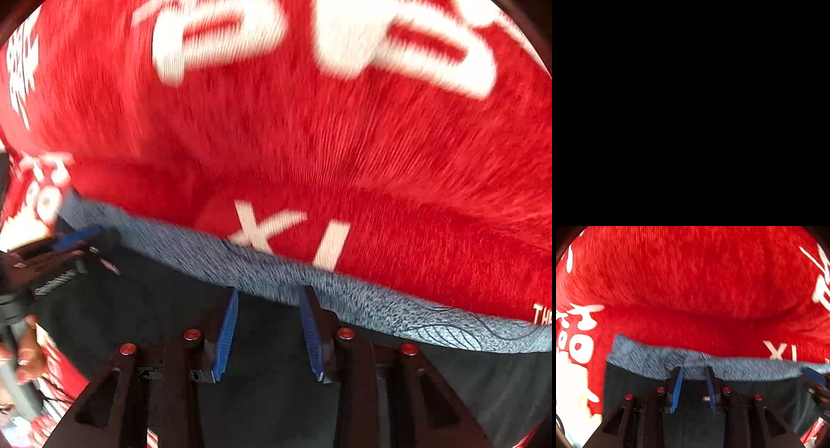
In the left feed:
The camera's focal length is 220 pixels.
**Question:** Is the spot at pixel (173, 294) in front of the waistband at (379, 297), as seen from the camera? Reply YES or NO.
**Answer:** NO

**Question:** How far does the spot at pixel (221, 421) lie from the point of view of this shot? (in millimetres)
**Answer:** 115

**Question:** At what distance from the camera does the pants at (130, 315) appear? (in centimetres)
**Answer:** 16.9

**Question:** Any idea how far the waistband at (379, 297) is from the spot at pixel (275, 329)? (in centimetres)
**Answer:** 8.2

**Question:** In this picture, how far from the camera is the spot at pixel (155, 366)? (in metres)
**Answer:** 0.062

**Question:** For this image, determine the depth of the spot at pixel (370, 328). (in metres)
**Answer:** 0.144

